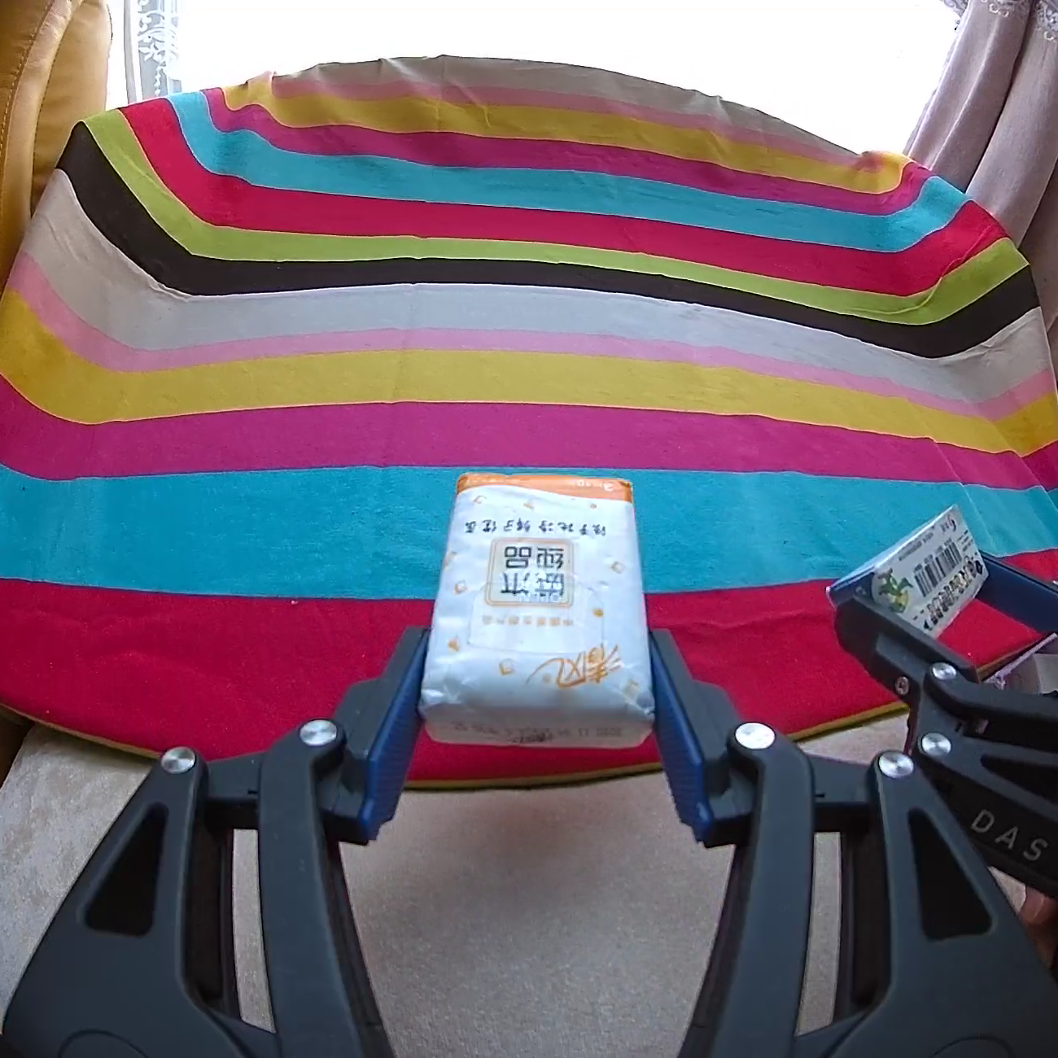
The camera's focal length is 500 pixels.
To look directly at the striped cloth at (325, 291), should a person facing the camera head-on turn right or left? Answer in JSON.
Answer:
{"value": "right"}
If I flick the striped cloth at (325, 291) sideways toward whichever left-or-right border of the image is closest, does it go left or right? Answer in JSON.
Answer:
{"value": "left"}
